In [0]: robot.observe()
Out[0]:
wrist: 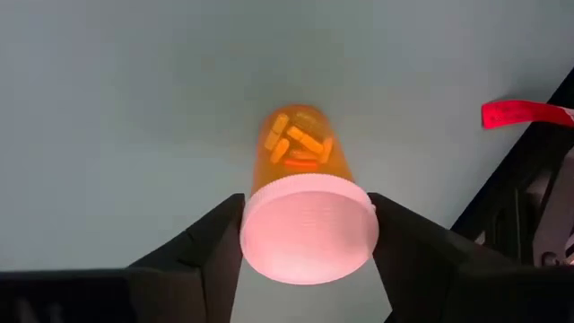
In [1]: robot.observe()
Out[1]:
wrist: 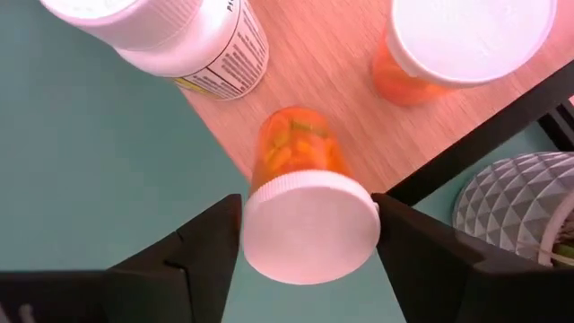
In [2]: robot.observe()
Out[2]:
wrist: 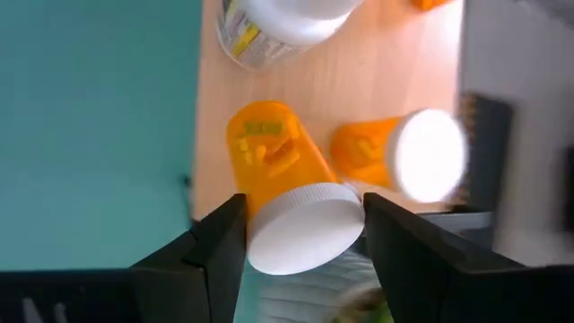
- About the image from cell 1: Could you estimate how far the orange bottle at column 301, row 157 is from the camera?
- 0.108 meters.
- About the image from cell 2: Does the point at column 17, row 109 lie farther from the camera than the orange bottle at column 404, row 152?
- Yes.
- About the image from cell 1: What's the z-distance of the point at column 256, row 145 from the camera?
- 0.150 meters.
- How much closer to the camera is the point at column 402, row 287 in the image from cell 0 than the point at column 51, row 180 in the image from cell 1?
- 0.266 meters.
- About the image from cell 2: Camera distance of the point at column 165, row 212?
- 0.298 meters.
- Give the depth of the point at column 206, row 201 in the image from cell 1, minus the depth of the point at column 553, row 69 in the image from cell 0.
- 0.199 meters.
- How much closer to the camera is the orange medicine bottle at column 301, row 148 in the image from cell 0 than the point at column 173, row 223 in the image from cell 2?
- 0.191 meters.
